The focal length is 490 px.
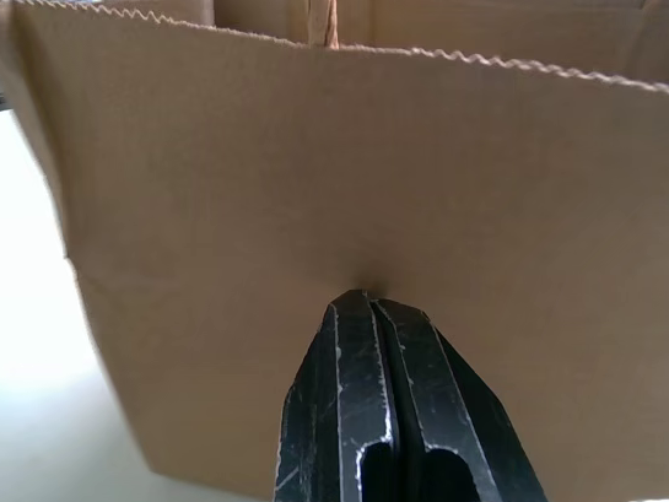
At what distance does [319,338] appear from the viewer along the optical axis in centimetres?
7.9

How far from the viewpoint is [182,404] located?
132 mm

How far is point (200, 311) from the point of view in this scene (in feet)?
0.372

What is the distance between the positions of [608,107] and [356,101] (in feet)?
0.120

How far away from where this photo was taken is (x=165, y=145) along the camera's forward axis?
0.091 m

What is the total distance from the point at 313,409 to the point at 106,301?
8.0cm

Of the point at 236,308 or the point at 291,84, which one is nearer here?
the point at 291,84

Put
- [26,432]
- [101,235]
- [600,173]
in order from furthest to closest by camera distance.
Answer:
1. [26,432]
2. [101,235]
3. [600,173]

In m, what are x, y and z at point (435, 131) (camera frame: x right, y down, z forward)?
(0.016, -0.019, 0.077)

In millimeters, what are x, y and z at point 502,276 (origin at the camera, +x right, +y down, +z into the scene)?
(31, 5, 89)

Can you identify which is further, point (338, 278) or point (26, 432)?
point (26, 432)

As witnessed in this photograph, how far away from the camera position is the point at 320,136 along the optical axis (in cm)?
8.3

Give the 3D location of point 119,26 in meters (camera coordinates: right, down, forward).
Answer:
(-0.036, -0.037, 0.080)

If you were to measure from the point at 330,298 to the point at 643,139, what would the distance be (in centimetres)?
6.2

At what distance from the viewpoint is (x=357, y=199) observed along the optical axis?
0.288 ft

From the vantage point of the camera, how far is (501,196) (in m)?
0.080

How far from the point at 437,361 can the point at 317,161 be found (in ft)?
0.129

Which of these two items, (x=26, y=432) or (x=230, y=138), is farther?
(x=26, y=432)

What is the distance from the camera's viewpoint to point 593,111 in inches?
2.74

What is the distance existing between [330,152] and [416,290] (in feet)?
0.106

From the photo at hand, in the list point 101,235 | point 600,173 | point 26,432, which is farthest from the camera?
point 26,432

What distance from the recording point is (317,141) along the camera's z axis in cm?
8.3
